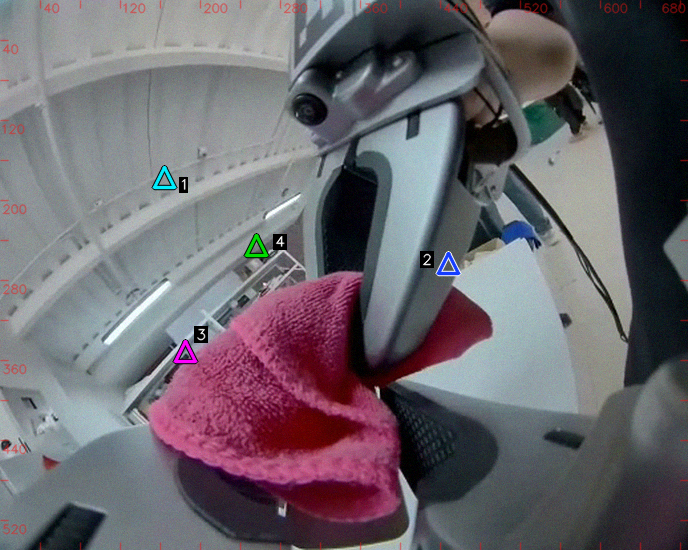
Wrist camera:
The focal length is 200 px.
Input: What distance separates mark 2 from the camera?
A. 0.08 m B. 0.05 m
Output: A. 0.08 m
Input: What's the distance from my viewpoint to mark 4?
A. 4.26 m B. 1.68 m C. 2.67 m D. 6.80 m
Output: A. 4.26 m
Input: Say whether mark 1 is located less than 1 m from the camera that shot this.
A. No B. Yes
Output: A. No
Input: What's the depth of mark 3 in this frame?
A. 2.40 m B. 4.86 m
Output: A. 2.40 m
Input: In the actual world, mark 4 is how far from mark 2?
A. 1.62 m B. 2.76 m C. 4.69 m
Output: C. 4.69 m
